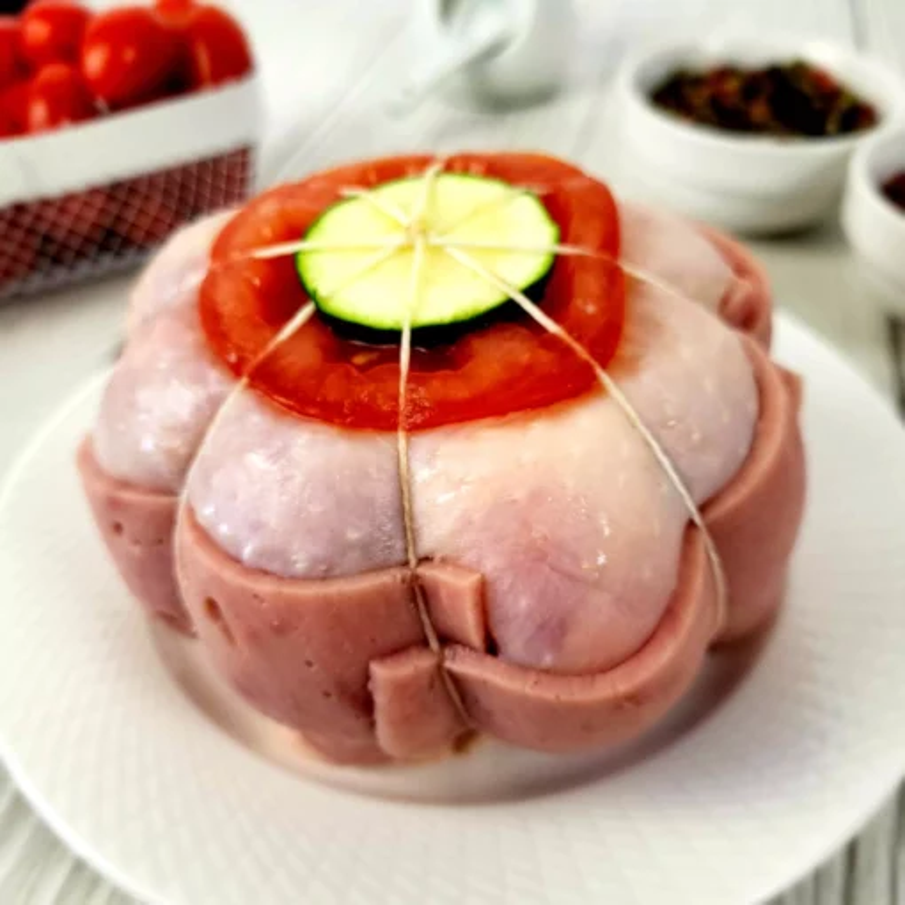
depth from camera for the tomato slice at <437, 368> 31.8 cm
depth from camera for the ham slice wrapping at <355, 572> 30.9 cm
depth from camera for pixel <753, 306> 35.7 cm
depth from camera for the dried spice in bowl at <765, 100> 51.6 cm
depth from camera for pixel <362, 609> 30.7 cm
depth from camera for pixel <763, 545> 33.1 cm
